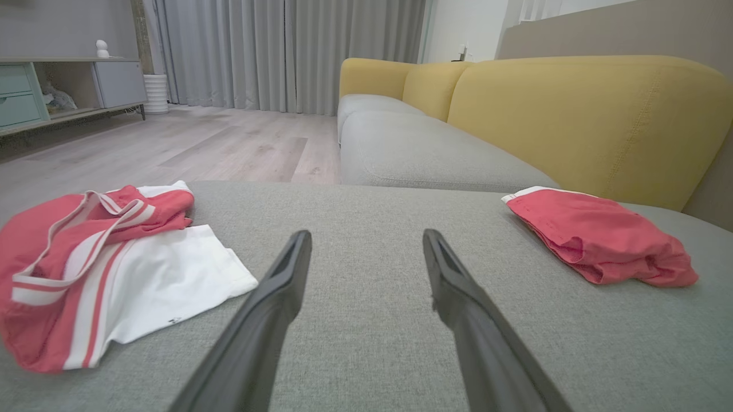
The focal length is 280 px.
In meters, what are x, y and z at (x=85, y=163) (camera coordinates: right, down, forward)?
(-1.519, -0.306, 1.426)

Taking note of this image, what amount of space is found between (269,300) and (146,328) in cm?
18.6

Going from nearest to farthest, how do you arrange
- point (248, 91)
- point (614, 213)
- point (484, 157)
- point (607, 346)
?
point (607, 346) → point (614, 213) → point (484, 157) → point (248, 91)

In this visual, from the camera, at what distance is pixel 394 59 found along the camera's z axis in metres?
3.404

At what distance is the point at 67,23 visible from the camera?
1885mm

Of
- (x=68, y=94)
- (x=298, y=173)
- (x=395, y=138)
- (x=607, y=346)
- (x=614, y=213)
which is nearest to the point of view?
(x=607, y=346)

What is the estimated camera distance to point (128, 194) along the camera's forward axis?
1.018ft

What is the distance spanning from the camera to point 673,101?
580 mm

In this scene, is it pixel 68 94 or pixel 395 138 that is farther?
pixel 68 94

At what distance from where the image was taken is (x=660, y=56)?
0.607 metres

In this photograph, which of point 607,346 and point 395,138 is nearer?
point 607,346

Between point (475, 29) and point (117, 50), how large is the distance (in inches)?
121.83

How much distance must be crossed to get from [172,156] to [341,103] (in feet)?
4.371

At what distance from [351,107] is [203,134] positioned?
123.6 cm

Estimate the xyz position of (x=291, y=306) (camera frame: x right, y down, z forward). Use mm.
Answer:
(-23, 26, 83)

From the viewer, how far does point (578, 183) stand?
738mm

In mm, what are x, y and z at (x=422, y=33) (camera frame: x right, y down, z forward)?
(648, -2203, 3224)

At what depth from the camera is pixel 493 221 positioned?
1.234 feet

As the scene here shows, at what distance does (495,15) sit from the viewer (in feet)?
5.658

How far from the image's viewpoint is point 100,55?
206.3 centimetres

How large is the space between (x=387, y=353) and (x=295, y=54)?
12.431ft

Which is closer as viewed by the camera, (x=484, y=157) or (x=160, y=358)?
(x=160, y=358)

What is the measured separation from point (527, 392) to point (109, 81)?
2.905 m
